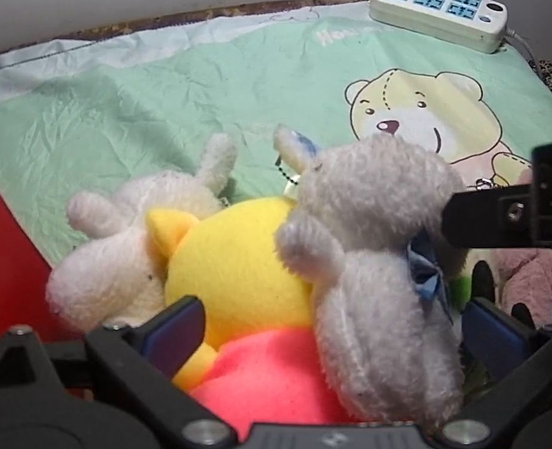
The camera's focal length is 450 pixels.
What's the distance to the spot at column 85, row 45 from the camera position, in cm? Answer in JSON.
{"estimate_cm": 46.8}
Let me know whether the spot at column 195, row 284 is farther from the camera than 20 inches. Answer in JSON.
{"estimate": false}
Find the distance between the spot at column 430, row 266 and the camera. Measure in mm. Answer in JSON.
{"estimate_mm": 152}
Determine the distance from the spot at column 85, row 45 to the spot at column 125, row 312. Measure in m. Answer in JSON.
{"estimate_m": 0.390}
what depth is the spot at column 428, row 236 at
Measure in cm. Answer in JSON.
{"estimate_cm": 15.5}
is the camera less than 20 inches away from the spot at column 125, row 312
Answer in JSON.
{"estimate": true}
